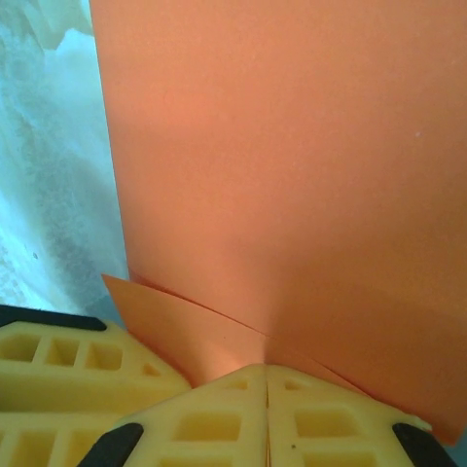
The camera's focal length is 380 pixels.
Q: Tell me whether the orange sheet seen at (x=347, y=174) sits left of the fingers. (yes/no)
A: no
